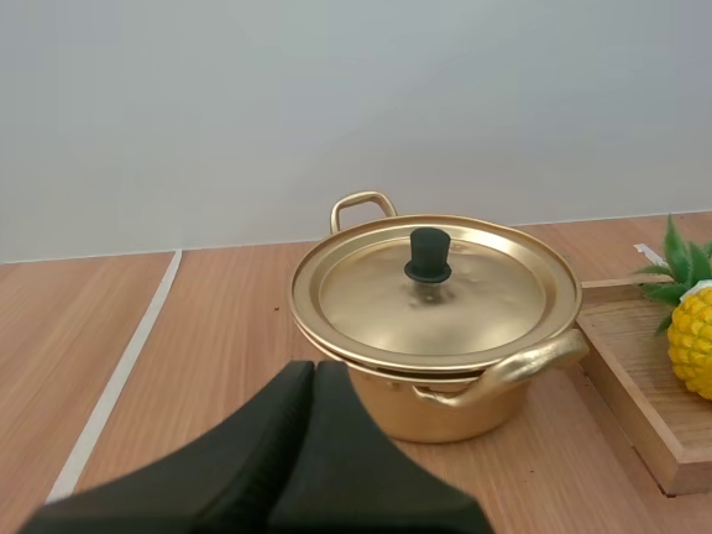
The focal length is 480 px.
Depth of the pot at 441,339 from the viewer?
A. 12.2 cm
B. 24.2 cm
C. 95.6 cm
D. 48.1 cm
B
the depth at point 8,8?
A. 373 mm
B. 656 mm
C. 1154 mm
A
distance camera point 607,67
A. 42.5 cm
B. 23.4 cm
A
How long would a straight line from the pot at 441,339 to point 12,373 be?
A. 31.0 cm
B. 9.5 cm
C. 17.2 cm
A
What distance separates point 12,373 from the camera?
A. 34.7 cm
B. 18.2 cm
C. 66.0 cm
A
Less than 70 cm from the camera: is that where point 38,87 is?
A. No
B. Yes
B
